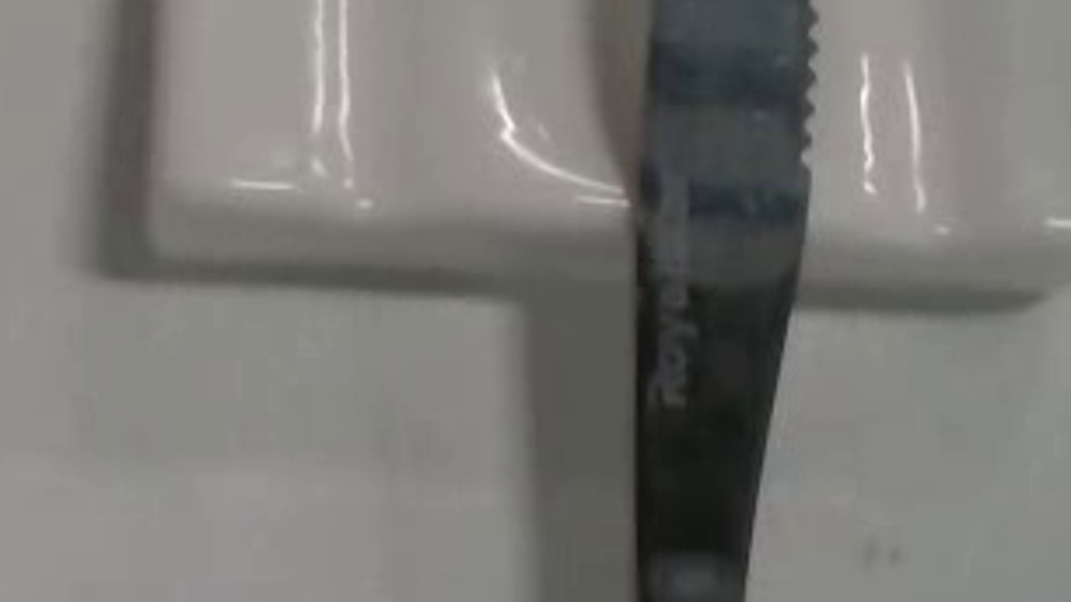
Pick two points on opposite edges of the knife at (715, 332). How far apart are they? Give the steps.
Physical size ≈ 1.5 cm
Opposite edges: (637, 330), (787, 335)
Size in pixels = √((787 − 637)² + (335 − 330)²) = 150 px
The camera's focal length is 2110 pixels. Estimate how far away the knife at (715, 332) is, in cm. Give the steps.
Depth = focal length × physical size / size in pixels = 2110 × 1.5 / 150 = 21.1 cm
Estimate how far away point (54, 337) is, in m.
0.219
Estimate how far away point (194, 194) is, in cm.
20.7
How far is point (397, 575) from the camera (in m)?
0.220
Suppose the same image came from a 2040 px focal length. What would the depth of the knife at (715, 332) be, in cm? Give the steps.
Depth = focal length × physical size / size in pixels = 2040 × 1.5 / 150 = 20.4 cm
